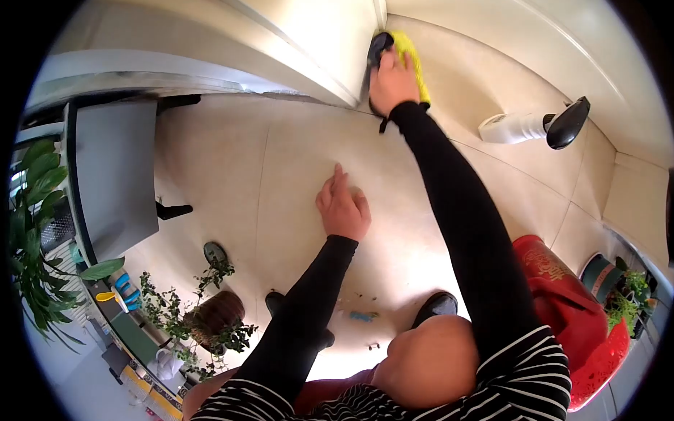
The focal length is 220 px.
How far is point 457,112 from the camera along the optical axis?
0.373 metres

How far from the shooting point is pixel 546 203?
0.347 m

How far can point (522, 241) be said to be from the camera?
0.389 metres

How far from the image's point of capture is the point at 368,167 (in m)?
0.464

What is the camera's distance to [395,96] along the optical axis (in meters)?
0.333

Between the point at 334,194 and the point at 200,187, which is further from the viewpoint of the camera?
the point at 200,187

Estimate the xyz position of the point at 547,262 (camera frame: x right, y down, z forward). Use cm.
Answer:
(43.5, 10.5, 29.3)

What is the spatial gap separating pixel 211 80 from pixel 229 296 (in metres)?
0.676

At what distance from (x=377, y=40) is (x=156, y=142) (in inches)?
30.68

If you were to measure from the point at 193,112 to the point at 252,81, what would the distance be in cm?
33.1

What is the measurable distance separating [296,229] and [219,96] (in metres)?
0.423

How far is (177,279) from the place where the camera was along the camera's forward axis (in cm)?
74.1

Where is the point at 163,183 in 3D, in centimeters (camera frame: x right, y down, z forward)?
(-64.3, -10.3, 63.3)

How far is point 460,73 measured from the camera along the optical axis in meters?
0.337

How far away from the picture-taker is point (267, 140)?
0.495 m

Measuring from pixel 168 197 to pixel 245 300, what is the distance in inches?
18.61

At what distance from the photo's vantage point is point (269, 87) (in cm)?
34.2

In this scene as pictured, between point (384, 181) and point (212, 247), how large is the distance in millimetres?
561

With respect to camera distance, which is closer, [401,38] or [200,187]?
[401,38]

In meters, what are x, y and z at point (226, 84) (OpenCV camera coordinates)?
(-0.188, -0.214, 0.298)
